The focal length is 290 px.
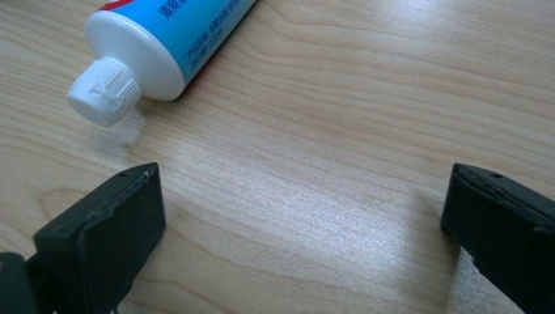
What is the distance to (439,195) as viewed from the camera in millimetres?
103

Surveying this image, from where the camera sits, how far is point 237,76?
128mm

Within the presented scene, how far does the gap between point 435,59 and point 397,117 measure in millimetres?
40

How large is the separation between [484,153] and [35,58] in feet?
0.663

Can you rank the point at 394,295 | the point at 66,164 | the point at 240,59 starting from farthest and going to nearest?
the point at 240,59, the point at 66,164, the point at 394,295

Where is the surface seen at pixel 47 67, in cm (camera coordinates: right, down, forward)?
(-10.7, -4.2, 13.1)

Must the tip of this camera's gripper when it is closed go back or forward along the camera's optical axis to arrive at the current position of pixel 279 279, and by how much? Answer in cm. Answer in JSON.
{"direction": "back", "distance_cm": 2.1}

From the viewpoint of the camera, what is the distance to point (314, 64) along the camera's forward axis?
0.428 feet

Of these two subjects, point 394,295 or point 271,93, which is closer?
point 394,295

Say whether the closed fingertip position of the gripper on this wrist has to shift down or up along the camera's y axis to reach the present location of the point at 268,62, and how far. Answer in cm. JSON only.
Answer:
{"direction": "up", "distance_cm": 5.0}

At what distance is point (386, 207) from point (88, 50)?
0.151 meters

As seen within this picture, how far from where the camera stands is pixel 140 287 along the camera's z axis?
9.0 centimetres

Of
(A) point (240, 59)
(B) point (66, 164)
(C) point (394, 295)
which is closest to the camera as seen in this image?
(C) point (394, 295)

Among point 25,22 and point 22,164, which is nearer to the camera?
point 22,164

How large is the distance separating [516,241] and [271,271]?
65mm

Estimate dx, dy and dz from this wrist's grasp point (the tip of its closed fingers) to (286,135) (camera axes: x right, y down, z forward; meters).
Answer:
(-0.005, -0.015, 0.002)

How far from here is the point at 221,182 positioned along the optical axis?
0.348ft

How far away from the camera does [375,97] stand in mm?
122

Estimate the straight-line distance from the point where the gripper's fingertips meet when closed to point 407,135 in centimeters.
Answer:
4.6

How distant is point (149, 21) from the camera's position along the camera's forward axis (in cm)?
9.3

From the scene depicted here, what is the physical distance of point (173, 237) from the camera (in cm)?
9.7

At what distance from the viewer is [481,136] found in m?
0.114

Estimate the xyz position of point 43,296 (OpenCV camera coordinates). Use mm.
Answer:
(-41, 24, 50)

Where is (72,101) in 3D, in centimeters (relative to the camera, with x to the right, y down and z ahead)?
(-6.6, -1.8, 9.1)

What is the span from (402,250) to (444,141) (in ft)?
0.158

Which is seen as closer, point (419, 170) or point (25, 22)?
point (419, 170)
